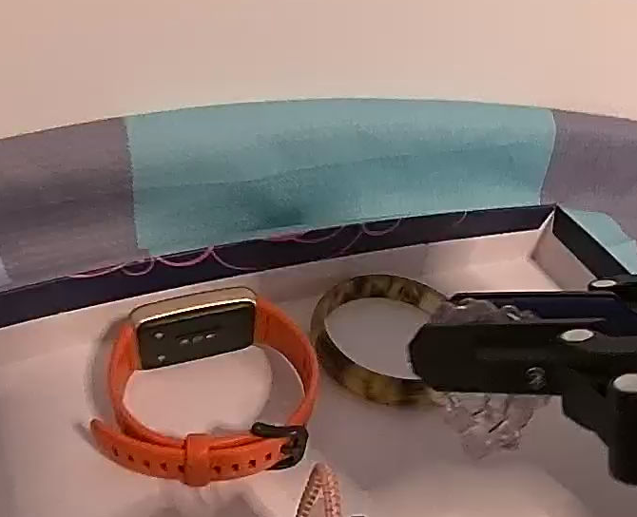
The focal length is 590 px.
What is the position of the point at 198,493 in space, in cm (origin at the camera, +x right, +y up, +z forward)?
(-3.5, -6.7, 15.5)

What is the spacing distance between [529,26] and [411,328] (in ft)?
0.70

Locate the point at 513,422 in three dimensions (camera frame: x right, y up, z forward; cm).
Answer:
(5.5, -4.4, 15.2)

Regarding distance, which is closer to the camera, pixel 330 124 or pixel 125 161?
pixel 125 161

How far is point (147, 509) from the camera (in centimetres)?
14.8

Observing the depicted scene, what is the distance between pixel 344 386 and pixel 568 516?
0.09 m

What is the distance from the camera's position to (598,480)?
0.583 ft

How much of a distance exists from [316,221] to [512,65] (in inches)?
6.18

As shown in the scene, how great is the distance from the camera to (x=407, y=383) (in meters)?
0.19

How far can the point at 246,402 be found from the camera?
0.18 meters

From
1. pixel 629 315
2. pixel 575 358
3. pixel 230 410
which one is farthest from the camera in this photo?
pixel 230 410

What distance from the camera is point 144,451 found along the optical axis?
150mm

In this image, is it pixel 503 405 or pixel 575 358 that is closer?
pixel 575 358

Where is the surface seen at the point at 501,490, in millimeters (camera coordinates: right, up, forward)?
(60, -72, 170)

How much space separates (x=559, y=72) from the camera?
1.133 feet

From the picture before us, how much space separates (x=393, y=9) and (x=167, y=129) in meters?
0.13

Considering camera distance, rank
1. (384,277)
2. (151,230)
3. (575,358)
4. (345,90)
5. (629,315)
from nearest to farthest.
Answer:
(575,358) < (629,315) < (384,277) < (151,230) < (345,90)

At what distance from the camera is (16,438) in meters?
0.16

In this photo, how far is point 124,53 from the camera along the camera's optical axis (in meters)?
0.24

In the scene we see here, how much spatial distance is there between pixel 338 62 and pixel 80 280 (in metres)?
0.17

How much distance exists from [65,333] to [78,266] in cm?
8.2

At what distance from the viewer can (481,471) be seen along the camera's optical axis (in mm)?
175

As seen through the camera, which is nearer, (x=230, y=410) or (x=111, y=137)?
(x=230, y=410)
